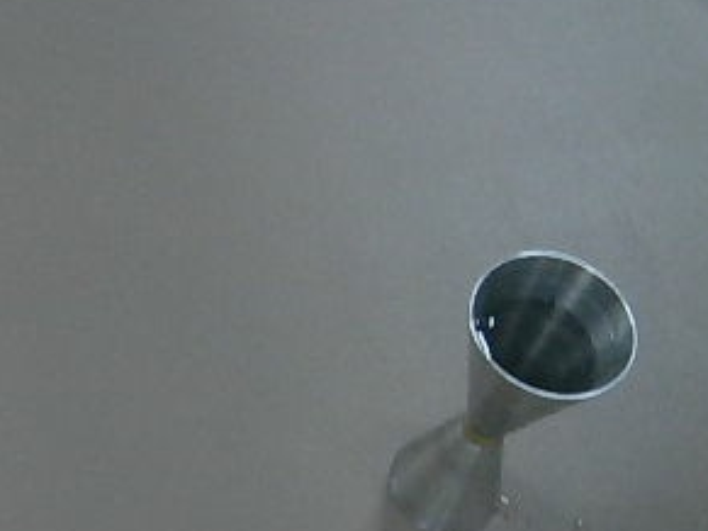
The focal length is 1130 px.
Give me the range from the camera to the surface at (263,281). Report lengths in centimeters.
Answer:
45.8
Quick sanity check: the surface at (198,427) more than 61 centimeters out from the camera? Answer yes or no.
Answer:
no
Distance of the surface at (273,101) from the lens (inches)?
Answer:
20.1
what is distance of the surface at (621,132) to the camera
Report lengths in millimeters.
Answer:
531
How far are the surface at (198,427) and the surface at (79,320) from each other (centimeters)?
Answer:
6.5
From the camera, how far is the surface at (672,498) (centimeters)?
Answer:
43.5
